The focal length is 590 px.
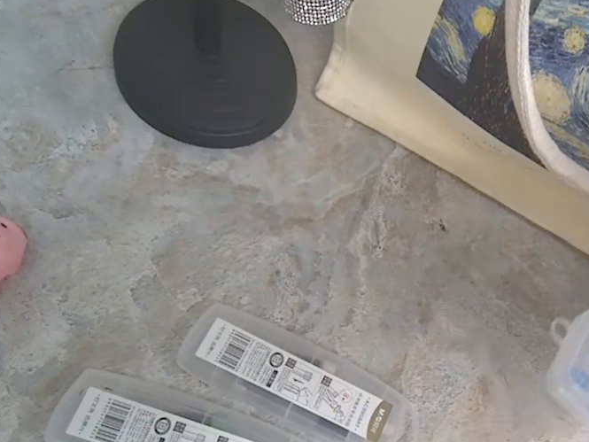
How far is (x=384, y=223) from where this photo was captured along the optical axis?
0.412 m

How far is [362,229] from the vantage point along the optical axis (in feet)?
1.336

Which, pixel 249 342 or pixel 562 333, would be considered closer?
pixel 249 342

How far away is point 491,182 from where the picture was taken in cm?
41.9

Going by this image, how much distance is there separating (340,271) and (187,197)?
10.1 centimetres

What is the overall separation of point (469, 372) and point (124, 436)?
0.196 m

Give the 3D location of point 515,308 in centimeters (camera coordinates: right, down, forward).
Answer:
(15.0, 5.6, 38.6)

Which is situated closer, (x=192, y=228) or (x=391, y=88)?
(x=192, y=228)

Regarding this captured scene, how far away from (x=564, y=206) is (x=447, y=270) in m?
0.096

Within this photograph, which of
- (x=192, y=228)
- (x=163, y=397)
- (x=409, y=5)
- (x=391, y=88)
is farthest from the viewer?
(x=391, y=88)

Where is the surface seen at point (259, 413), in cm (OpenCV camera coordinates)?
(-1.8, 10.0, 33.4)

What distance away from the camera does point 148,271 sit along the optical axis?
1.256 ft

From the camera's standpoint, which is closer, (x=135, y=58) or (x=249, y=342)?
(x=249, y=342)

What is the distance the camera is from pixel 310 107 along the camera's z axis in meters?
0.452

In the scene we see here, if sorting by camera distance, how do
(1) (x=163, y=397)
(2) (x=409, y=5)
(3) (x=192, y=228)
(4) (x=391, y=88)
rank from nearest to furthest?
(1) (x=163, y=397) < (2) (x=409, y=5) < (3) (x=192, y=228) < (4) (x=391, y=88)

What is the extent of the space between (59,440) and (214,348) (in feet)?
0.266

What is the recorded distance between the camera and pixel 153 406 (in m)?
0.329

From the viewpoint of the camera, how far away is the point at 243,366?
0.341m

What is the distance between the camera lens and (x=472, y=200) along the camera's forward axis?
1.398 ft

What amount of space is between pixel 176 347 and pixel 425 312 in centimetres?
14.8

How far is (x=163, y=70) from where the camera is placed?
1.434ft

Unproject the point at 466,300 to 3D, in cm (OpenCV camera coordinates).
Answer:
(11.4, 5.0, 38.7)

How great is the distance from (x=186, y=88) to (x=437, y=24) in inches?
6.55
